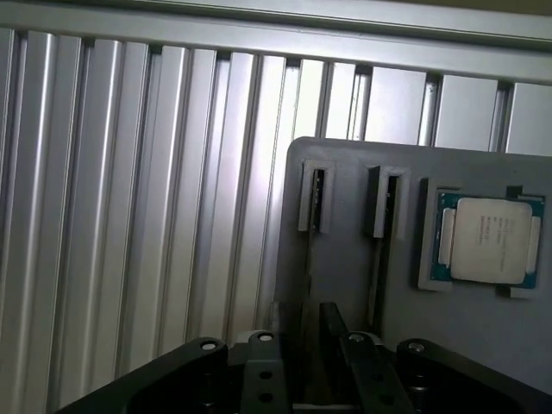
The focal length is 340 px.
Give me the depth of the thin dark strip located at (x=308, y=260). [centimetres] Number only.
17.9

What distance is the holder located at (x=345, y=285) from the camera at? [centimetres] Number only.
18.6

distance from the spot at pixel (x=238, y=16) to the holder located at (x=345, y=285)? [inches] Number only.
6.5

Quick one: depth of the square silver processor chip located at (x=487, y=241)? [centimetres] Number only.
16.9

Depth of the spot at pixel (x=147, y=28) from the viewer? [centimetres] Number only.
19.4

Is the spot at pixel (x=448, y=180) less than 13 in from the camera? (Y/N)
Y

